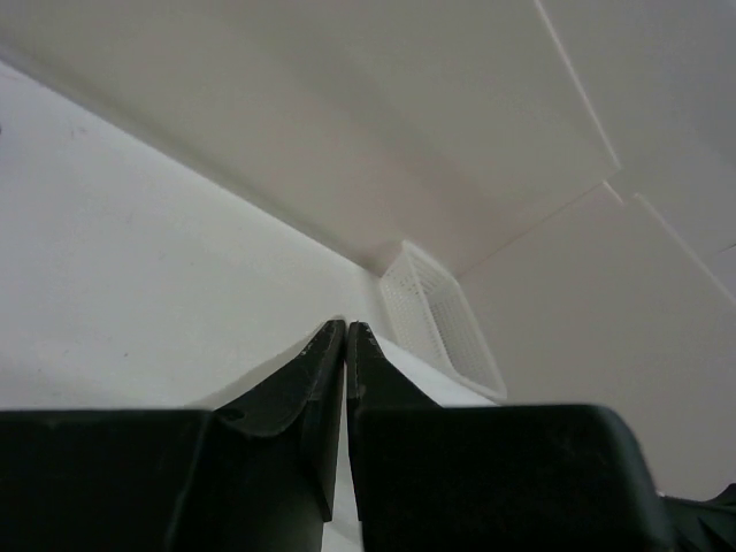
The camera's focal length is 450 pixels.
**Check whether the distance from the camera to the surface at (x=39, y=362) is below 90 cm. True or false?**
True

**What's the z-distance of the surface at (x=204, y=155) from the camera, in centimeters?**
The camera is 71.7 cm from the surface at (x=204, y=155).

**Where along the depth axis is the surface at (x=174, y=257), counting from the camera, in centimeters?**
The depth is 57.5 cm.

